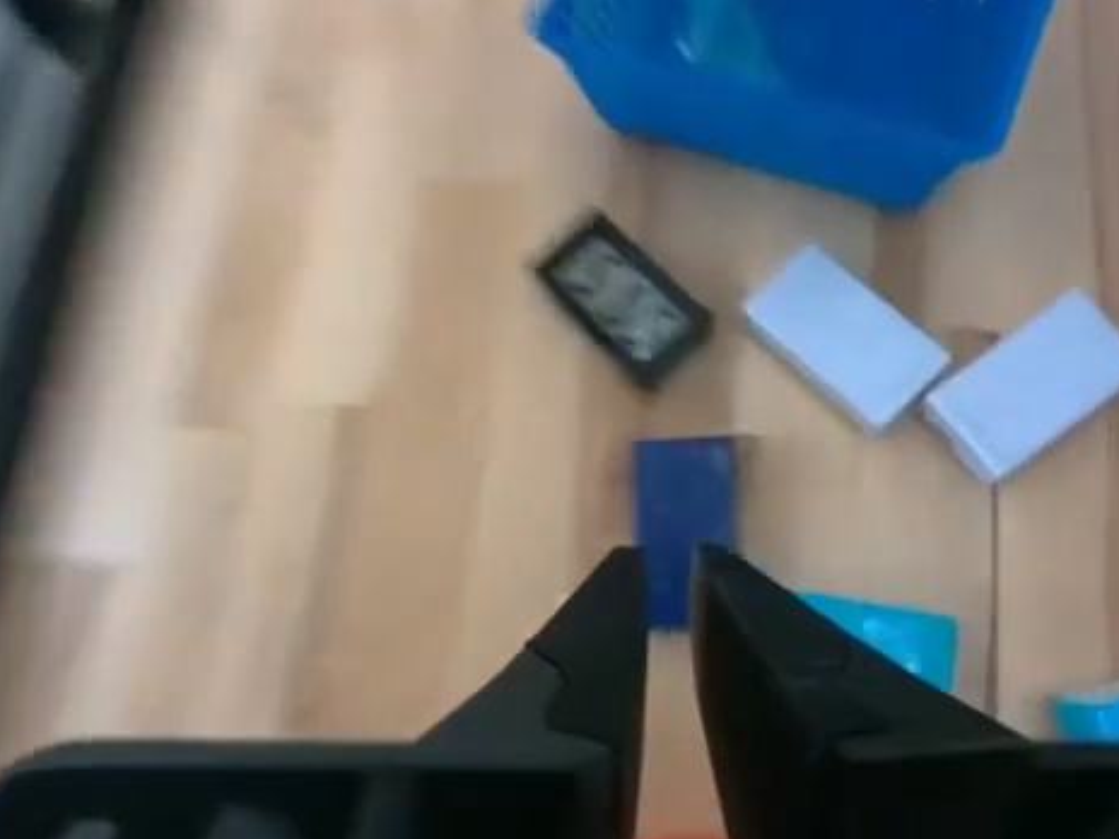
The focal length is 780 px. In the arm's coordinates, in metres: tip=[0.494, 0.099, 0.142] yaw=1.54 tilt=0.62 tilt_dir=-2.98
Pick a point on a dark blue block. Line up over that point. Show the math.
Dark blue block: at (686, 468)
Spot straight below the gripper: (699, 616)
Offset right in the image ≈ -0.001 m
Offset up in the image ≈ 0.047 m
Image right, in the arm's axes = (cos(yaw), sin(yaw)) = (cos(1.54), sin(1.54)) = (0.031, 1.000)
Image up, in the arm's axes = (-sin(yaw), cos(yaw)) = (-1.000, 0.031)
Move = offset right * image right + offset up * image up = -0.001 * (0.031, 1.000) + 0.047 * (-1.000, 0.031) = (-0.047, 0.000) m
Target = tip + move = (0.494, 0.099) + (-0.047, 0.000) = (0.447, 0.099) m
Length of the move = sqrt((-0.047)^2 + 0.000^2) = 0.047 m
Lined up before the move (within 0.02 m)? 0.047 >= 0.02, so no
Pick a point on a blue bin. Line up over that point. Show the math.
Blue bin: at (842, 92)
Spot straight below the gripper: (699, 616)
Offset right in the image ≈ 0.051 m
Offset up in the image ≈ 0.155 m
Image right, in the arm's axes = (cos(yaw), sin(yaw)) = (cos(1.54), sin(1.54)) = (0.031, 1.000)
Image up, in the arm's axes = (-sin(yaw), cos(yaw)) = (-1.000, 0.031)
Move = offset right * image right + offset up * image up = 0.051 * (0.031, 1.000) + 0.155 * (-1.000, 0.031) = (-0.153, 0.056) m
Target = tip + move = (0.494, 0.099) + (-0.153, 0.056) = (0.341, 0.155) m
Length of the move = sqrt((-0.153)^2 + 0.056^2) = 0.163 m
Lined up before the move (within 0.02 m)? 0.163 >= 0.02, so no
